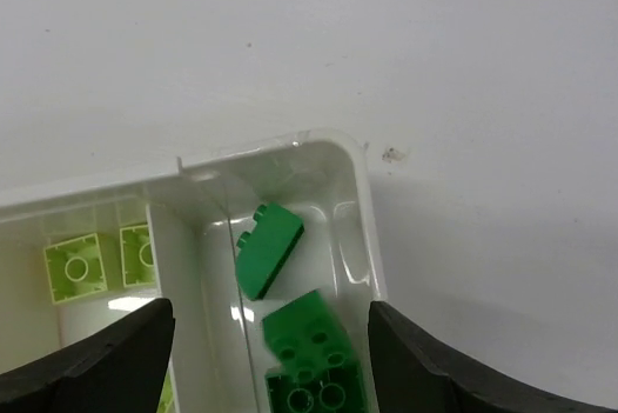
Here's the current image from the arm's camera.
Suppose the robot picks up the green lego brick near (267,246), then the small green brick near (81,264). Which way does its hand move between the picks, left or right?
left
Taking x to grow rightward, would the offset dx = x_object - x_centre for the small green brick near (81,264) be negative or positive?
negative
